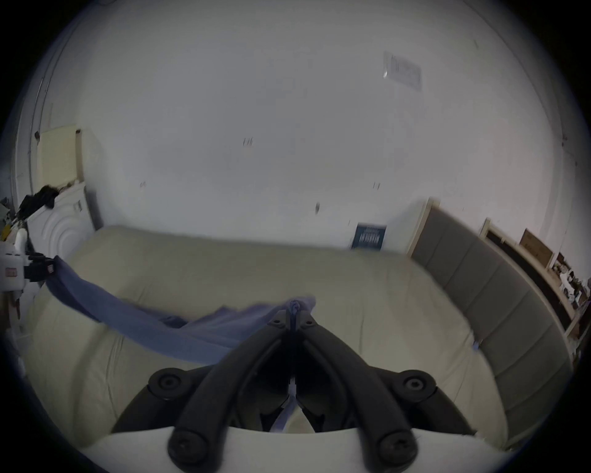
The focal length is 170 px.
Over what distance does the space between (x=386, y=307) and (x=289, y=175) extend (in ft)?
2.104

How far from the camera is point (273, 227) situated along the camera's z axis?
85.3cm

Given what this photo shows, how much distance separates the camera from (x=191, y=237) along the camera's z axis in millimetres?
794

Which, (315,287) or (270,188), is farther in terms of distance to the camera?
(270,188)

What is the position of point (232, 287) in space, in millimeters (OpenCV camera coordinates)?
(-208, 167, 541)

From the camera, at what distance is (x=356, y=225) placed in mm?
856

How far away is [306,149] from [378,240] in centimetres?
60.2

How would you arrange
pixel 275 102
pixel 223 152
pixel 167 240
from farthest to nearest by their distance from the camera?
pixel 167 240 → pixel 223 152 → pixel 275 102

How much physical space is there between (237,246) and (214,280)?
23.5 centimetres

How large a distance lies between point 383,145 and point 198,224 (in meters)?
0.993

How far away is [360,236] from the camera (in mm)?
881

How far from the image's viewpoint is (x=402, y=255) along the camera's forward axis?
83.4cm

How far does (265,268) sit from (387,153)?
740 mm

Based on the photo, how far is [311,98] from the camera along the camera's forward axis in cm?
56.9

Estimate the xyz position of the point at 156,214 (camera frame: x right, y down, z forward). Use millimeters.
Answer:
(-797, -131, 794)

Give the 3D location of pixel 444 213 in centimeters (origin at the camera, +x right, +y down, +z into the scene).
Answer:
(70.3, -11.2, 62.4)

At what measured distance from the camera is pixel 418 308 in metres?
0.493

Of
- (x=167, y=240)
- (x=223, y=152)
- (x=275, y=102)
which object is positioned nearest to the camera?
(x=275, y=102)

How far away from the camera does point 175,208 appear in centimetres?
78.4

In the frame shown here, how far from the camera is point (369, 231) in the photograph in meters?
0.870

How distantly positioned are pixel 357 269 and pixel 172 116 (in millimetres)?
1097

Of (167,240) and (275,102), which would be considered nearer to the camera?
(275,102)

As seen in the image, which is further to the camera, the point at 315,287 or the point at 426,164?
the point at 426,164
